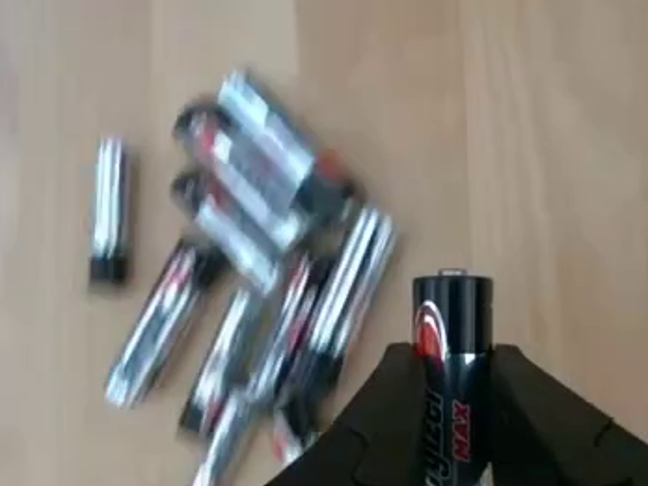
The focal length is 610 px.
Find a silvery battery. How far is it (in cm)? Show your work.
Position in the image: (112, 174)
Opposite edges: (109, 284), (112, 139)
Apparent size = sqrt((112 - 109)**2 + (284 - 139)**2) = 145 px
Real size ~ 4.2 cm
Depth = focal length * real size / apparent size = 610 * 4.2 / 145 = 17.7 cm
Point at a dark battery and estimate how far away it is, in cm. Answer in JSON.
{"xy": [451, 295], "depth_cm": 9.7}
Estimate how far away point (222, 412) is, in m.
0.164
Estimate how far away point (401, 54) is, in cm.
16.8
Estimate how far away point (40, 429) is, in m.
0.180
